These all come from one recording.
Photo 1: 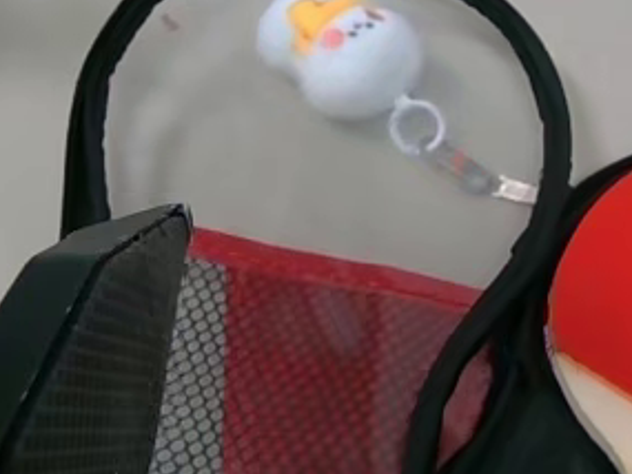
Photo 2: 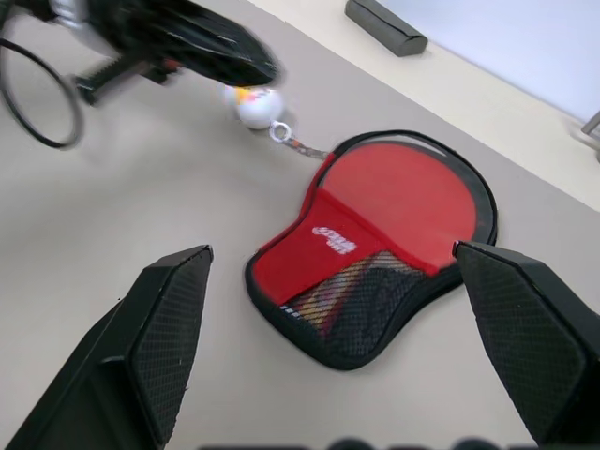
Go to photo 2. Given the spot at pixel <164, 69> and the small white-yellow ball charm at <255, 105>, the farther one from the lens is the small white-yellow ball charm at <255, 105>.
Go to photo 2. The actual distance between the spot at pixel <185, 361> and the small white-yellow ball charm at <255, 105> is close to 35.8cm.
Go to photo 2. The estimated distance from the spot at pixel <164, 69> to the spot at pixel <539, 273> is 24.6cm.
